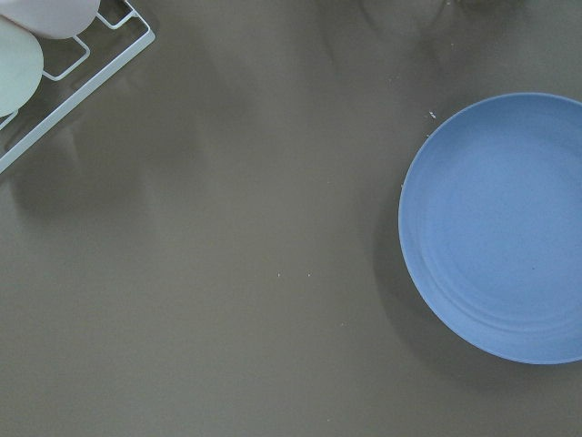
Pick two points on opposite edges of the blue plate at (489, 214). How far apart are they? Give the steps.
Physical size ≈ 21.5 cm
Edge pixels: (490, 98), (490, 352)
Size in pixels = 352 − 98 = 254 px
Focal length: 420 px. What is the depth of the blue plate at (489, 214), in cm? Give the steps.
Distance from the camera = focal length × physical size ÷ size in pixels = 420 × 21.5 ÷ 254 = 35.6 cm
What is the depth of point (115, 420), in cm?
37.0
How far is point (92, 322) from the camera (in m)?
0.381
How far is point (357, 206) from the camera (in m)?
0.385
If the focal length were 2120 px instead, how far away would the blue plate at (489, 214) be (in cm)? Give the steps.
Distance from the camera = focal length × physical size ÷ size in pixels = 2120 × 21.5 ÷ 254 = 179.4 cm
